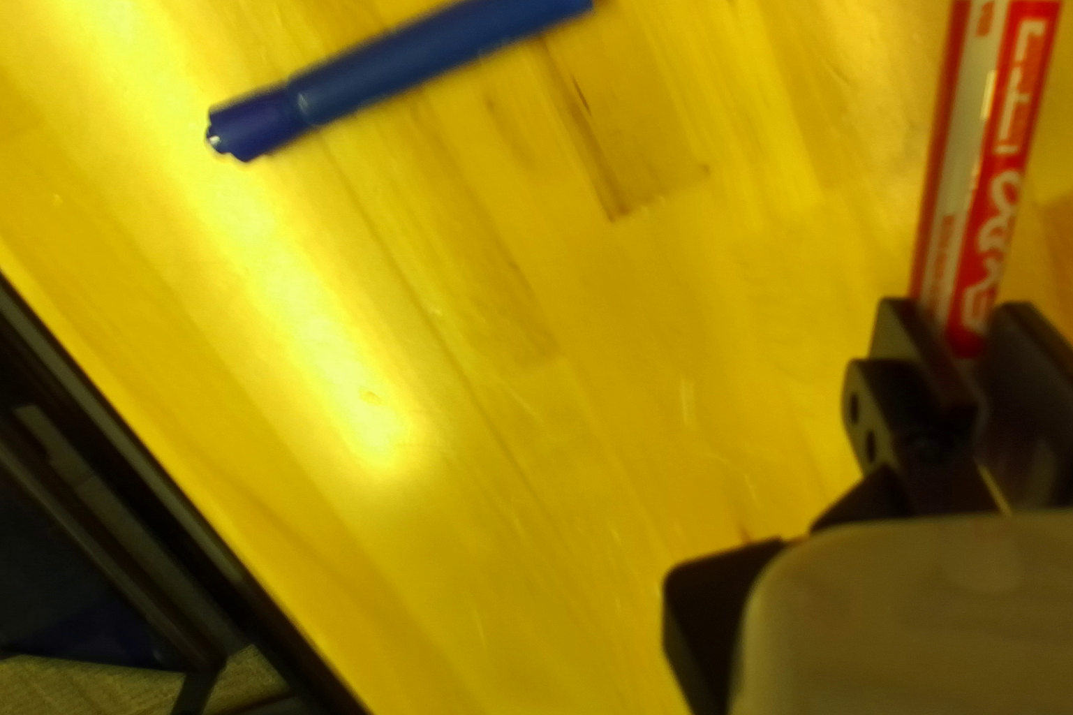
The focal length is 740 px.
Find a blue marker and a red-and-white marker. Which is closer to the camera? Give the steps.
Blue marker: at (375, 69), depth: about 21.1 cm
Red-and-white marker: at (952, 255), depth: about 13.9 cm
Compare the depths: 13.9 < 21.1
Answer: red-and-white marker
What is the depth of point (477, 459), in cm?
28.2
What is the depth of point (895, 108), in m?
0.25
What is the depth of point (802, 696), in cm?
6.4
